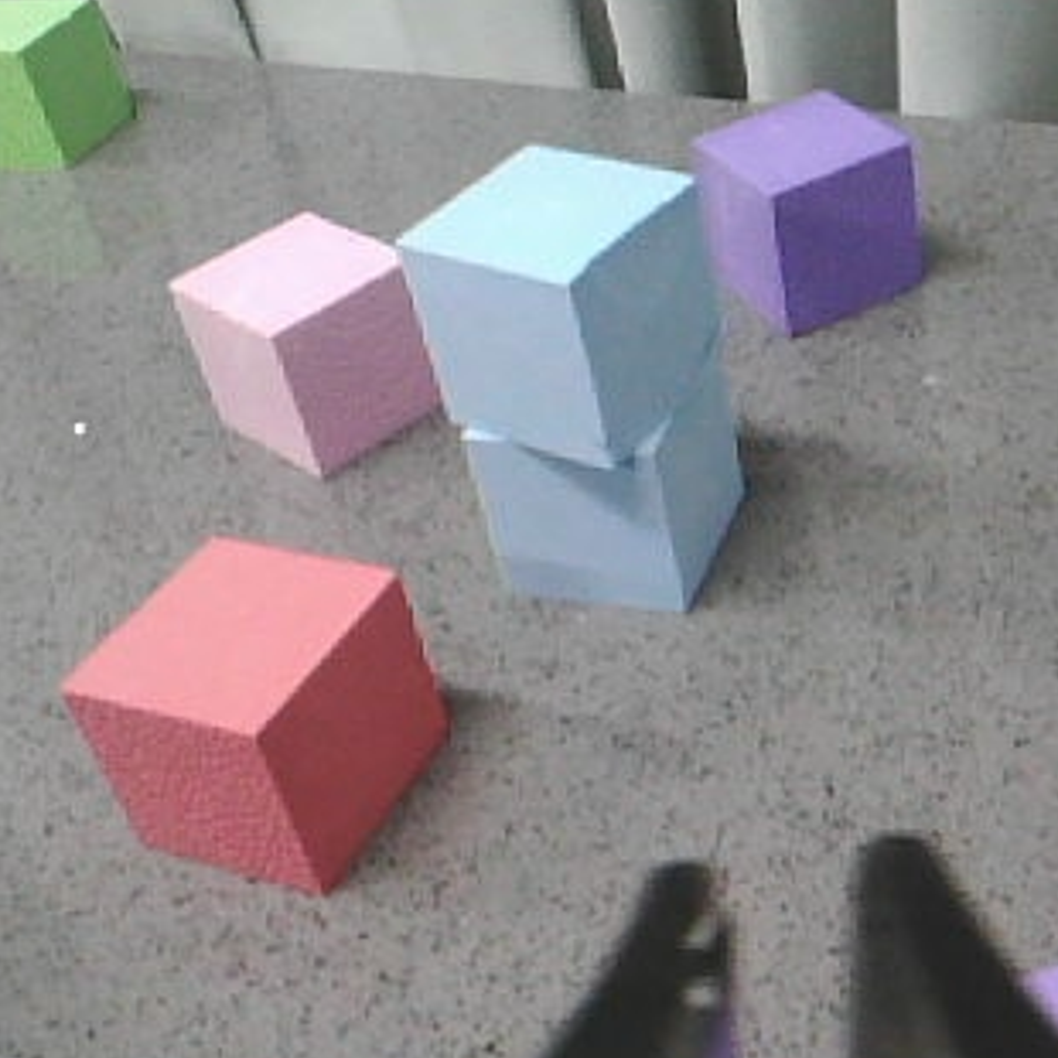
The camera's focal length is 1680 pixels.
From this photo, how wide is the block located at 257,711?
3.8 in
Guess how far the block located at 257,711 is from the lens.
15.9 in
